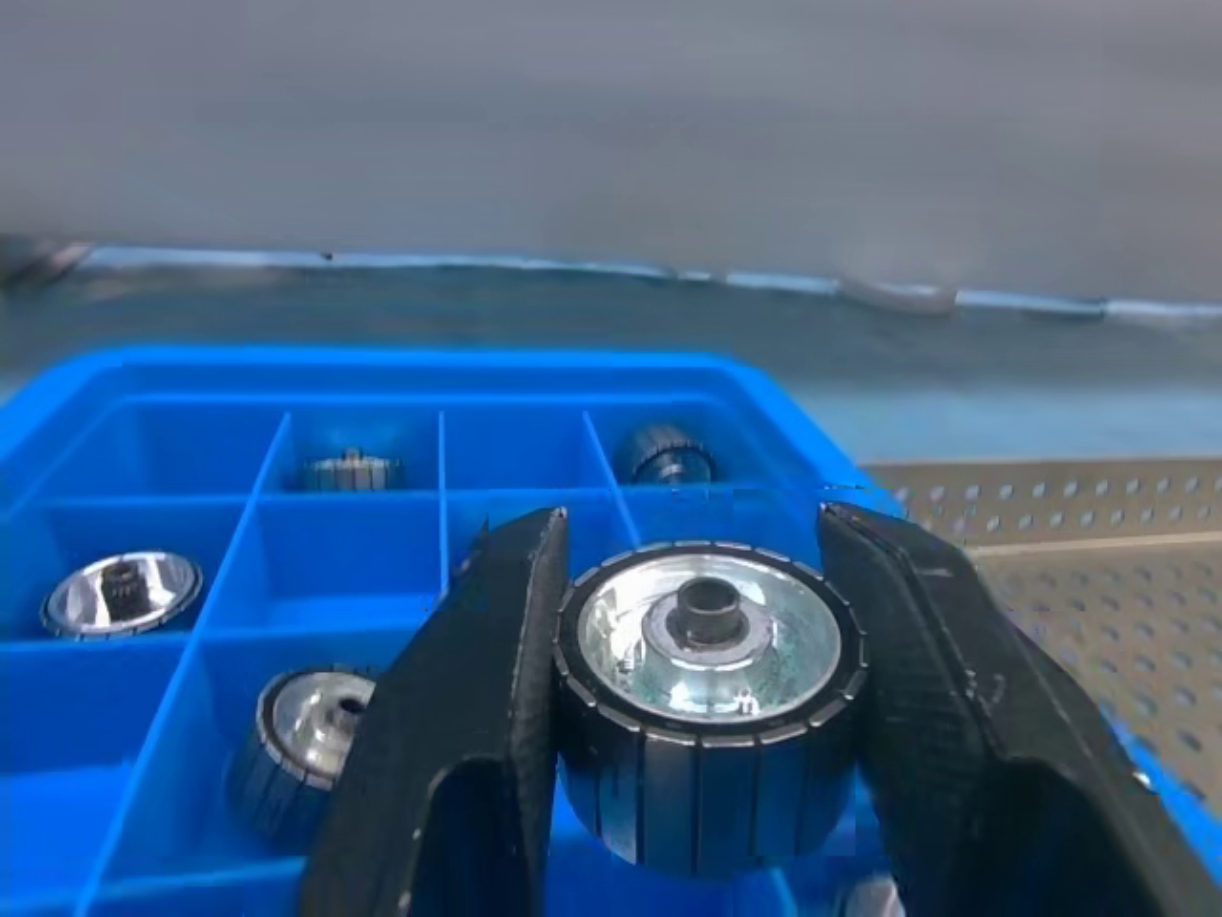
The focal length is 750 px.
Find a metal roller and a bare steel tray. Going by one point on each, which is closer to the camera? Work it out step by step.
Metal roller: at (711, 660), depth ≈ 7.6 cm
Bare steel tray: at (1100, 553), depth ≈ 29.8 cm
Compare the depths: 7.6 < 29.8
Closer: metal roller
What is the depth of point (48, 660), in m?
0.16
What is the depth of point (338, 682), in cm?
15.4
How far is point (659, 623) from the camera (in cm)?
8.1
